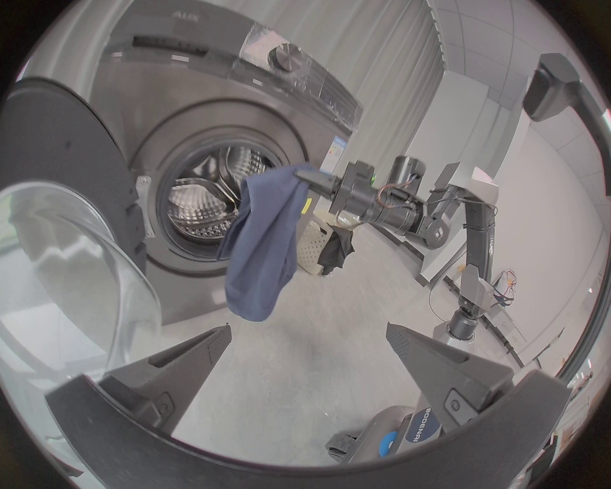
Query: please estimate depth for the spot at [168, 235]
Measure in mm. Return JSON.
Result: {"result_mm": 294}
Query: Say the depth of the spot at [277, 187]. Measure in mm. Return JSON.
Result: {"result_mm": 241}
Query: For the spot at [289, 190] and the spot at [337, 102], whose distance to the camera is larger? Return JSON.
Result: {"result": "spot at [337, 102]"}
